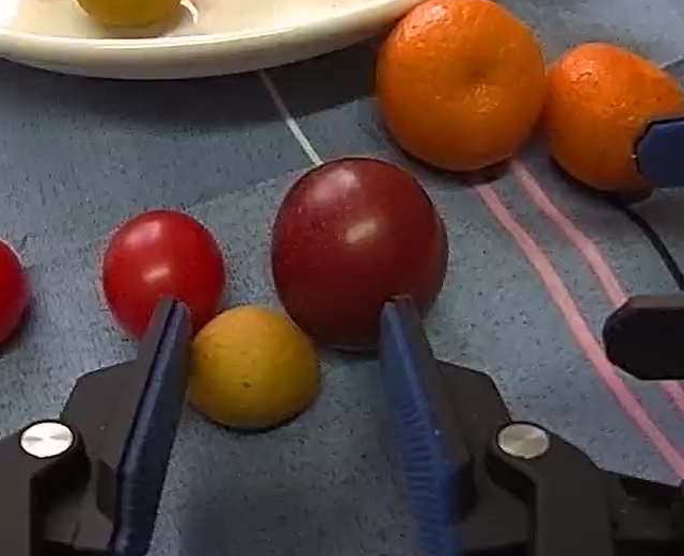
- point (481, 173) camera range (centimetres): 17.5
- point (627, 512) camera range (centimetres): 7.6
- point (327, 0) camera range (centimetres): 19.7
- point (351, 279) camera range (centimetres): 12.7
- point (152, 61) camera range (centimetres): 14.7
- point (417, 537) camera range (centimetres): 12.7
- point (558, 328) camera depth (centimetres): 15.4
